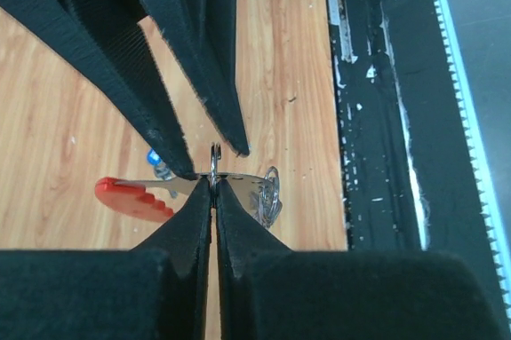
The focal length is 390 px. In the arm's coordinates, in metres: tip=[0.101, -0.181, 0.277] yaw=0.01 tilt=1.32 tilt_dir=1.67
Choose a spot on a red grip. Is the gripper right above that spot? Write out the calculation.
Red grip: pixel (126, 198)
Where the gripper would land: (213, 185)
Offset right in the image ~ -0.044 m
Offset up in the image ~ 0.000 m
Image right, in the arm's axes = (cos(yaw), sin(yaw)) = (cos(0.01), sin(0.01)) = (1.000, 0.010)
Image up, in the arm's axes = (-sin(yaw), cos(yaw)) = (-0.010, 1.000)
Move = offset right * image right + offset up * image up = -0.044 * (1.000, 0.010) + 0.000 * (-0.010, 1.000) = (-0.044, 0.000) m
Target = tip + move = (0.101, -0.181) + (-0.044, 0.000) = (0.057, -0.181) m
Distance to move = sqrt((-0.044)**2 + 0.000**2) = 0.044 m
Lined up (within 0.02 m)? 0.044 >= 0.02, so no
